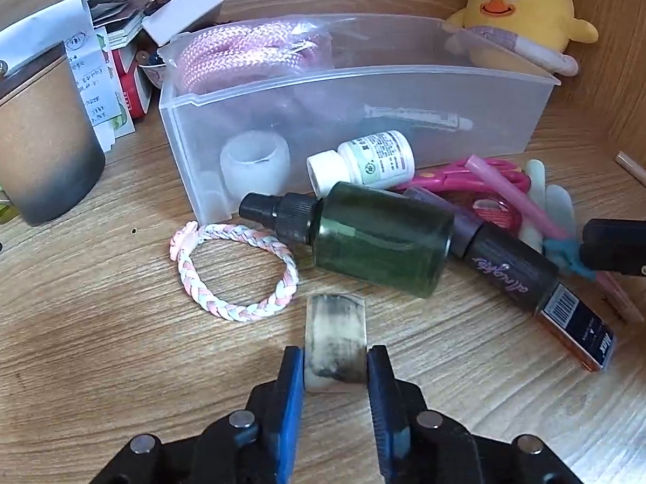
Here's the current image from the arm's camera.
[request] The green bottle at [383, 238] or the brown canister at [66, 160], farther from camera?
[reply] the brown canister
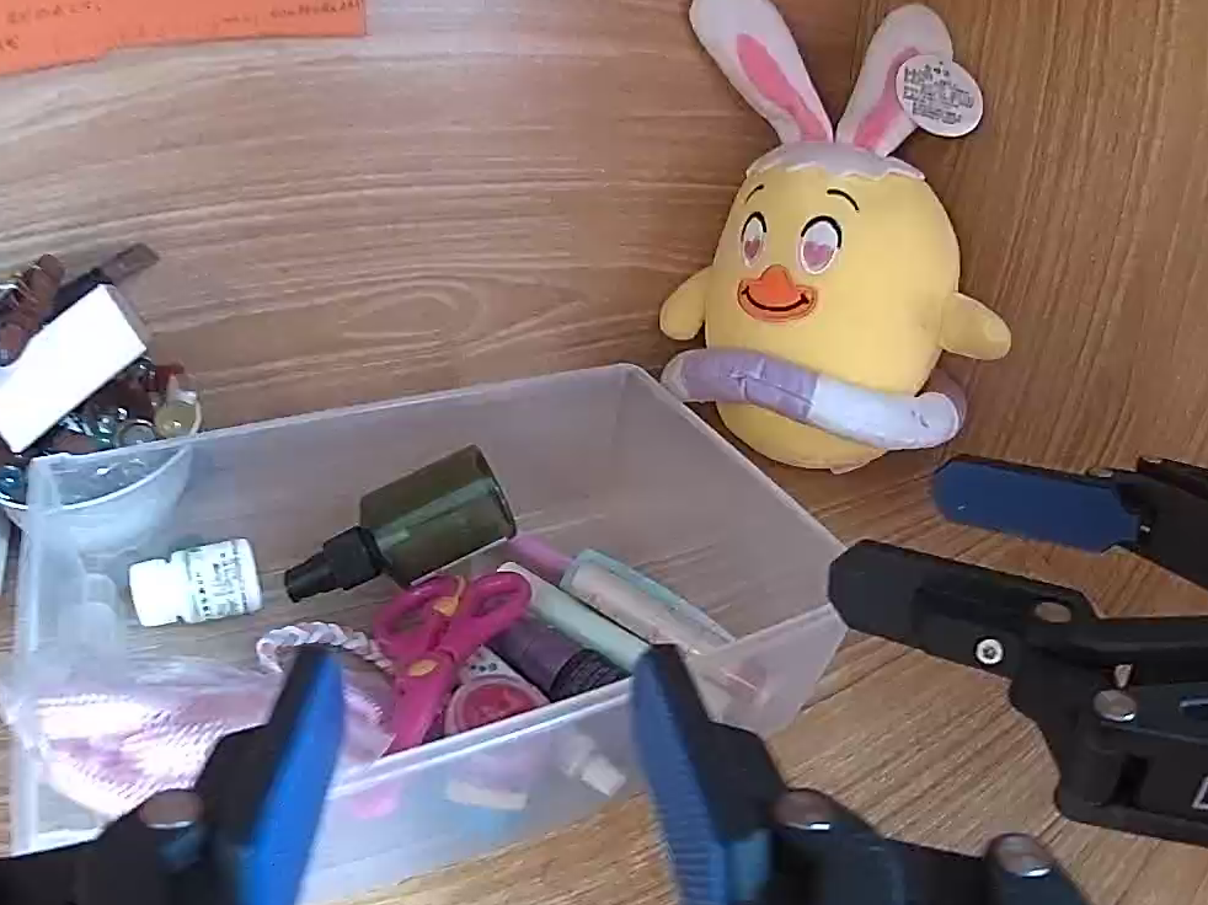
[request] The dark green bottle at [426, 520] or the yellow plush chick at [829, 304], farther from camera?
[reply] the yellow plush chick
